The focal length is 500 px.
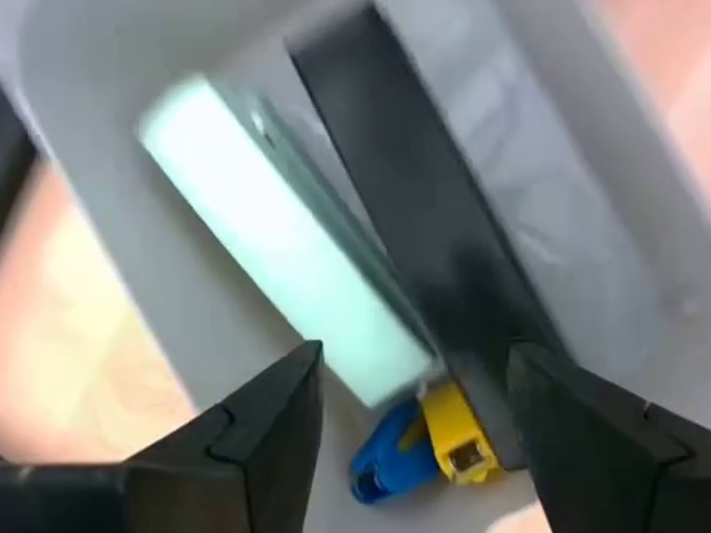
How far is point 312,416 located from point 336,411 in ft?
0.247

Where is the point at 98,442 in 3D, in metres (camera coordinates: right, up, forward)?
(-0.115, -0.079, 0.224)

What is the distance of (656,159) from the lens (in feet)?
0.561

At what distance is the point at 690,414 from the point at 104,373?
0.221 meters

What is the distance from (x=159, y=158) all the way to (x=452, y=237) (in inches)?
3.43

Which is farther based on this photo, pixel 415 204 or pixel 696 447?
pixel 415 204

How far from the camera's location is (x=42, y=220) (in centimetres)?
21.9

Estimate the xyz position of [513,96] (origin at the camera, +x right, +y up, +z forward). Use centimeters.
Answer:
(5.7, 6.1, 17.8)

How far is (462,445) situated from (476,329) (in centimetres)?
3.5

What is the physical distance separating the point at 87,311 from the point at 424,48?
178mm

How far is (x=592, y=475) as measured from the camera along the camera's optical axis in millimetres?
72

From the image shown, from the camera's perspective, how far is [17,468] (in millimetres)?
37

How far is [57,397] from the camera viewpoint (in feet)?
0.742

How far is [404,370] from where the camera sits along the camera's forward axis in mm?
149

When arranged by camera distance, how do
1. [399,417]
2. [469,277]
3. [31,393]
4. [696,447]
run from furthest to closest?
[31,393]
[399,417]
[469,277]
[696,447]

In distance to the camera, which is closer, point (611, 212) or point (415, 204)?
point (415, 204)

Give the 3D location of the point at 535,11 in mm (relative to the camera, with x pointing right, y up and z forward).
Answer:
(58, 82, 160)

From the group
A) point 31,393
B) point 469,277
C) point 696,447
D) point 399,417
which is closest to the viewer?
point 696,447

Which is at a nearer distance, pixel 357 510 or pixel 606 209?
pixel 357 510

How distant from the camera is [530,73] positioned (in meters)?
0.176

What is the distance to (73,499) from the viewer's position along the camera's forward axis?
0.119 feet

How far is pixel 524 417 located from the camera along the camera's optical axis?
0.095m
